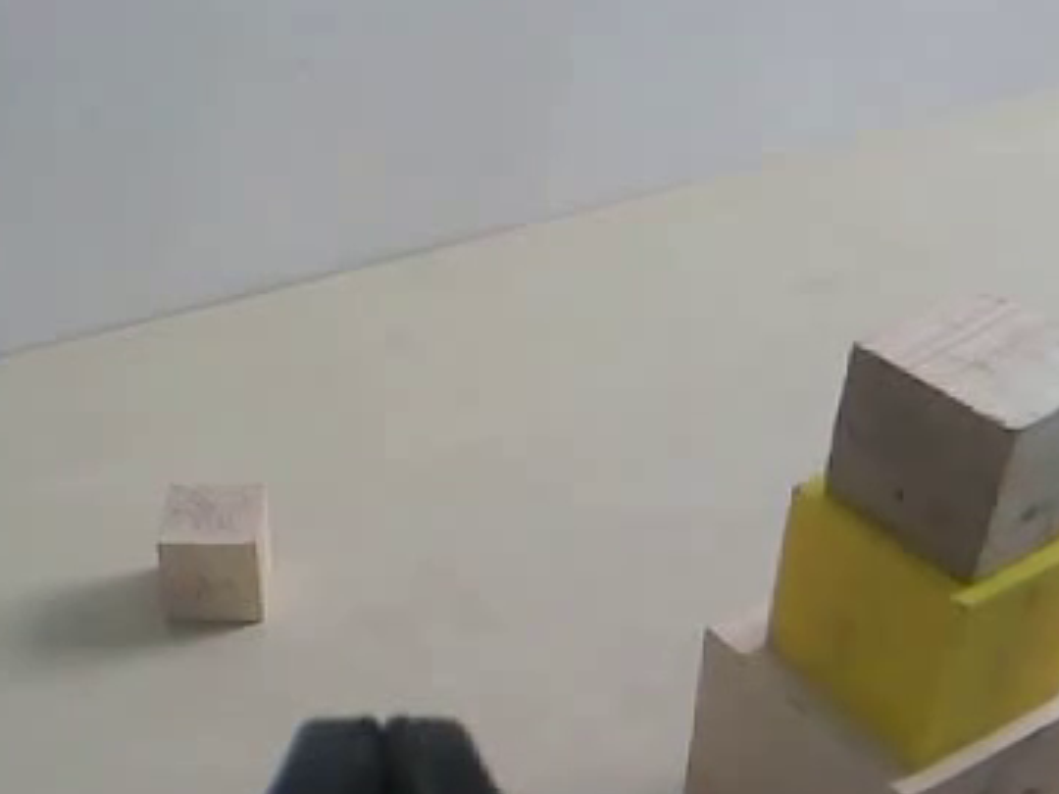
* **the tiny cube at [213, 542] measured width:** 42 millimetres.
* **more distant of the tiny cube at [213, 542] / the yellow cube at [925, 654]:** The tiny cube.
